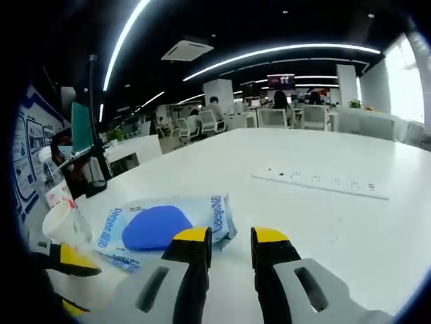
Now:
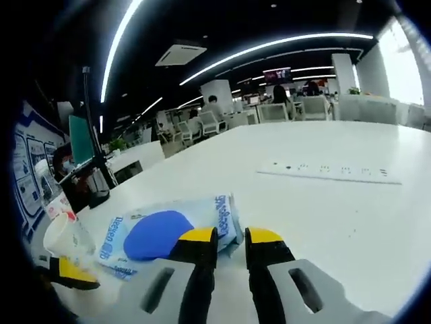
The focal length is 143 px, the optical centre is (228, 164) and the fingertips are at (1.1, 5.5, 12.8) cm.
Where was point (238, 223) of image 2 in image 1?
[232, 220]
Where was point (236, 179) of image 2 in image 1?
[232, 181]
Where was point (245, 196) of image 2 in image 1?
[240, 197]
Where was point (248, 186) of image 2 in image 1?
[243, 188]
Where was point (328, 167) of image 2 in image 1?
[319, 177]
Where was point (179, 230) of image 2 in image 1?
[176, 225]
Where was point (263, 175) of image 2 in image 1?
[257, 179]
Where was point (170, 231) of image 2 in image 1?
[168, 226]
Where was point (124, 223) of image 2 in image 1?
[123, 214]
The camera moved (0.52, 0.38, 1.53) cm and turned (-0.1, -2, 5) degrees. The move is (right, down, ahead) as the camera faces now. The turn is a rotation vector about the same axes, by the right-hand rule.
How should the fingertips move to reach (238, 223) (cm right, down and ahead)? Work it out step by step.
In image 1: (232, 220)
Lens distortion: small
Corrected for the turn = (232, 220) rotated by (0.1, 2, -5) degrees = (242, 219)
Disparity in x = 242 − 238 = 4 px, too small to triangulate
Estimated depth ≈ 14.0 cm
Right of the camera ≈ 1.0 cm
Down from the camera ≈ 6.2 cm
From the fingertips = (right, down, depth) − fingertips = (1.0, 6.2, 14.0) − (1.1, 5.5, 12.8) = (-0.1, 0.7, 1.2) cm
Would the fingertips close on that exact spot? maybe
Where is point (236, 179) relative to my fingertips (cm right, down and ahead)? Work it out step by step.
In image 1: (232, 181)
Lens distortion: small
Corrected for the turn = (232, 181) rotated by (0.1, 2, -5) degrees = (238, 180)
Disparity in x = 238 − 236 = 2 px, too small to triangulate
Estimated depth ≈ 27.9 cm
Right of the camera = (x − centre x) × depth / focal length = (236 − 228) × 27.9 / 143 = 1.6 cm
Down from the camera = (y − centre y) × depth / focal length = (179 − 164) × 27.9 / 143 = 2.9 cm
From the fingertips = (right, down, depth) − fingertips = (1.6, 2.9, 27.9) − (1.1, 5.5, 12.8) = (0.5, -2.6, 15.1) cm
Would the fingertips close on that exact spot? no
